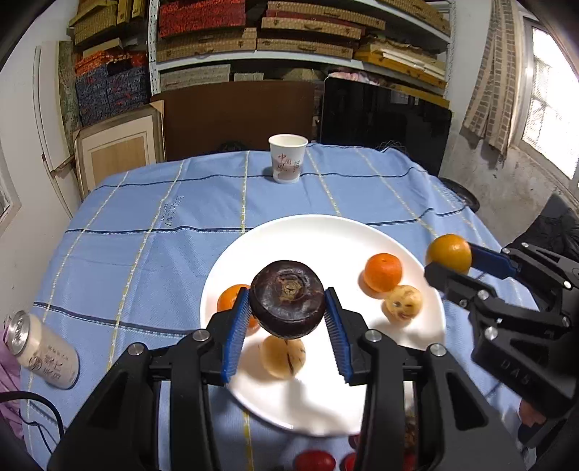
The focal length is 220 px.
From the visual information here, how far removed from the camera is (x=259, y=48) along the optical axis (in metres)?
0.829

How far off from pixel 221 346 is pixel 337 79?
1.255 metres

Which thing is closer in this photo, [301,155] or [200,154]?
[301,155]

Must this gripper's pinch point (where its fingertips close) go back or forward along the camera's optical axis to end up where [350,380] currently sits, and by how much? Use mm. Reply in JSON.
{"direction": "back", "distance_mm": 70}

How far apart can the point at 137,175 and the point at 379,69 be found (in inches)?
54.41

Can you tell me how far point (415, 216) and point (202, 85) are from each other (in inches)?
45.50

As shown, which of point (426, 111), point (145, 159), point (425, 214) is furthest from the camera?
point (426, 111)

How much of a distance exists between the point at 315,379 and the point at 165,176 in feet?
1.597

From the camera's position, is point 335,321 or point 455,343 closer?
point 335,321

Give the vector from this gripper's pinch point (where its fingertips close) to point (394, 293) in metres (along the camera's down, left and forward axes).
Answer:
(0.023, -0.115, 0.081)

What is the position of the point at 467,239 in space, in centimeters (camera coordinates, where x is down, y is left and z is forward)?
(0.1, -35.6, 33.0)

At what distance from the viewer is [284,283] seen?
4.41 inches

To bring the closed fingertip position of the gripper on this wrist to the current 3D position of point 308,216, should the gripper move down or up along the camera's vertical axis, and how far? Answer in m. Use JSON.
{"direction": "up", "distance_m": 0.064}

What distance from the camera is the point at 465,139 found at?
1.099 meters

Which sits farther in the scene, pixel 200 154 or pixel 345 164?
pixel 200 154

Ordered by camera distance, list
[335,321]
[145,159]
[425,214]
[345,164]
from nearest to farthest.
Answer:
[335,321]
[425,214]
[345,164]
[145,159]

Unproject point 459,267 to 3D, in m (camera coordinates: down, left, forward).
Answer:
(0.019, -0.116, 0.116)

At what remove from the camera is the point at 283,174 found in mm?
415

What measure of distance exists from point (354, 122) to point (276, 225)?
1.111m

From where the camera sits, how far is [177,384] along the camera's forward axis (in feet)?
0.159

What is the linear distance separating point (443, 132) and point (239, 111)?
1.403m

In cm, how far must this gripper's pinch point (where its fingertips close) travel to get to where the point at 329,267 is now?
15.1

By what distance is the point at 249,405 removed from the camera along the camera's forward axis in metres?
0.131

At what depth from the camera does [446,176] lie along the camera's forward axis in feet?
4.560

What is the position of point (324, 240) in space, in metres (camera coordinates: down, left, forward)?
(0.002, -0.051, 0.293)

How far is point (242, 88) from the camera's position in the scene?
3.153 ft

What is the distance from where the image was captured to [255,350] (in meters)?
0.190
